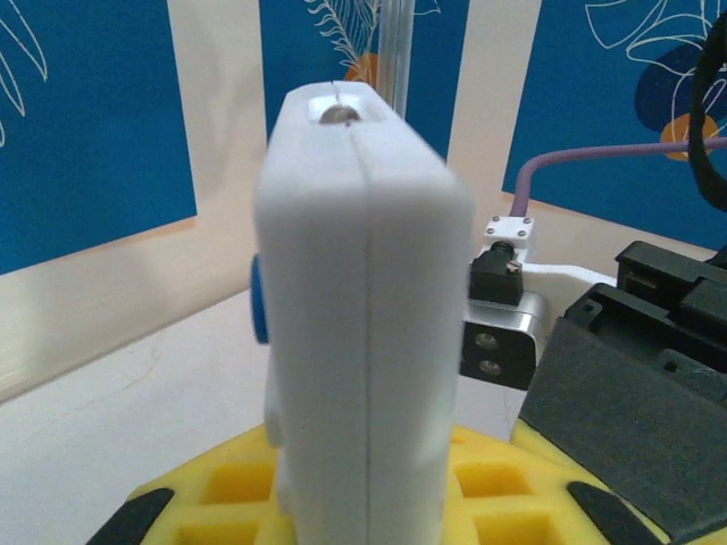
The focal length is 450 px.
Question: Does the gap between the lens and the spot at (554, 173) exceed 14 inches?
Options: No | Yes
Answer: Yes

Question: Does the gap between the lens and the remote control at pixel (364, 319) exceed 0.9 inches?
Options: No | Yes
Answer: Yes

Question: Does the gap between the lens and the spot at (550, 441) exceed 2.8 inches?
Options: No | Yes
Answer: Yes

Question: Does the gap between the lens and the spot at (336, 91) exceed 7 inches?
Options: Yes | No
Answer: No

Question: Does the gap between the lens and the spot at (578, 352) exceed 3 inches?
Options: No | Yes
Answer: Yes

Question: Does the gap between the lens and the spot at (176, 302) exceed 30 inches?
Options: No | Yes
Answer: No

